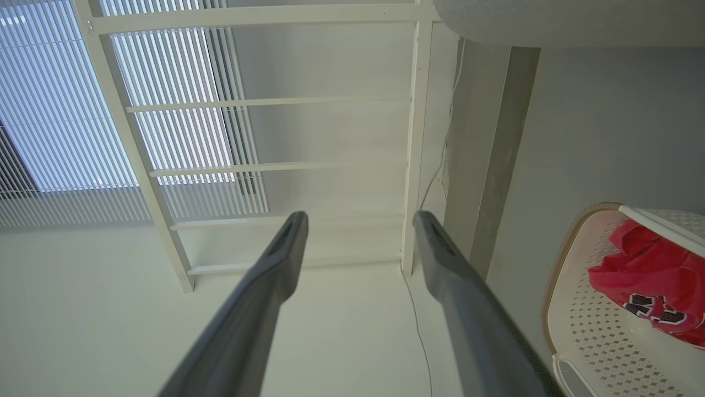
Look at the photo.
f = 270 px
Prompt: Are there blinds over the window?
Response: Yes, slatted ones.

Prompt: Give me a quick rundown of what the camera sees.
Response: The view looks rotated sideways, with two dark gripper fingers at the bottom edge. A pale frame with several bars stands against a plain wall, near a window with slatted blinds. On the right is a light perforated basket with red fabric in it.

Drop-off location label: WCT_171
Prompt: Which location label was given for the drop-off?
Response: WCT_171

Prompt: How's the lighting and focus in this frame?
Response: The room is fairly dim with brighter light at the window, and the gripper fingers look blurry.

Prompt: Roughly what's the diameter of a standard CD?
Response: A standard CD is about 12 cm across.

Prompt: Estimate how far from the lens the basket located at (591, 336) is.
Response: 42.8cm

